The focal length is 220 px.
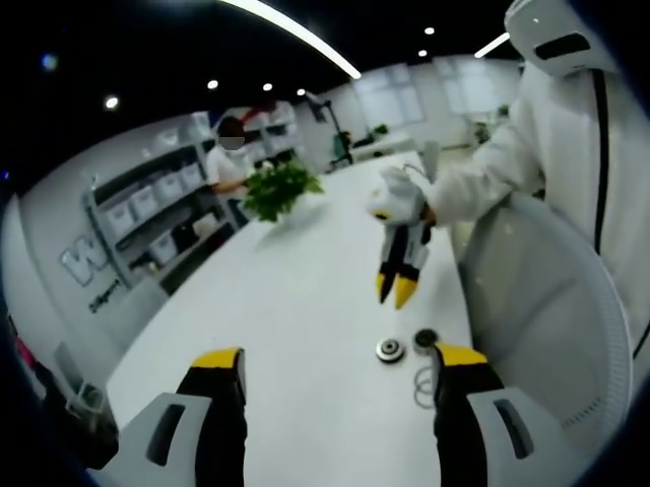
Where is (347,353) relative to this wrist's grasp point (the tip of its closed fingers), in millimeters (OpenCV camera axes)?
(22, 120, 219)

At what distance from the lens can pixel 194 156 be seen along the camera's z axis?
231.4cm

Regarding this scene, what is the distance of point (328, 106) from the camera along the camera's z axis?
1.876 m

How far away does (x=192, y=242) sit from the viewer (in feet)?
6.559

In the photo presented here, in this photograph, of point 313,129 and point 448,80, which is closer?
point 448,80

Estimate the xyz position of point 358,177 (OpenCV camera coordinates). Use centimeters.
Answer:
(17.3, -48.7, 140.6)

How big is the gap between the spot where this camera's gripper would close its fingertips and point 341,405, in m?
0.221

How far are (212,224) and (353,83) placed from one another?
14.751ft

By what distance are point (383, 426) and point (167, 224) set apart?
9.418ft

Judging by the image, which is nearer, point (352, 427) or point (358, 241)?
point (352, 427)

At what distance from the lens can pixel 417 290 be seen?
39.8 centimetres

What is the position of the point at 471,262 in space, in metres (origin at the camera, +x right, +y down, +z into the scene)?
(0.280, 0.028, 0.369)

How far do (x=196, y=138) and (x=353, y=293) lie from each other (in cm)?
264.4

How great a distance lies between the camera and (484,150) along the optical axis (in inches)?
10.99

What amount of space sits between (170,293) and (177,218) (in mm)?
950

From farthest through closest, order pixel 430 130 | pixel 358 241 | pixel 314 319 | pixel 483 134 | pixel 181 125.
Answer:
pixel 430 130
pixel 483 134
pixel 181 125
pixel 358 241
pixel 314 319

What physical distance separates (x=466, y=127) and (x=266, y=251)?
5.267 metres

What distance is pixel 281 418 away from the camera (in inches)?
10.05

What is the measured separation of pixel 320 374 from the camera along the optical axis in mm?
314

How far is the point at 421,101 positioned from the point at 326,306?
17.178 ft

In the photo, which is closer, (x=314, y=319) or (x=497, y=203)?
(x=497, y=203)

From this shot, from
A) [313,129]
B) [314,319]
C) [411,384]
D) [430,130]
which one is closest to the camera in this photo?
[411,384]

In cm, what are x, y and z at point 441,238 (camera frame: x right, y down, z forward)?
(28.0, -2.5, 50.7)

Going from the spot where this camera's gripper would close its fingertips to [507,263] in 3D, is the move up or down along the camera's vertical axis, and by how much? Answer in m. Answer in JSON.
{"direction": "up", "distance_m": 0.035}

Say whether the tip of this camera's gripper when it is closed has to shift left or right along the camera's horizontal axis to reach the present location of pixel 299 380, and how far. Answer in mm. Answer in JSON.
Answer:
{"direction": "left", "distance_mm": 61}

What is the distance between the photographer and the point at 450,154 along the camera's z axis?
13.063 feet

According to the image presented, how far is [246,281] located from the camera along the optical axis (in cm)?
69.2
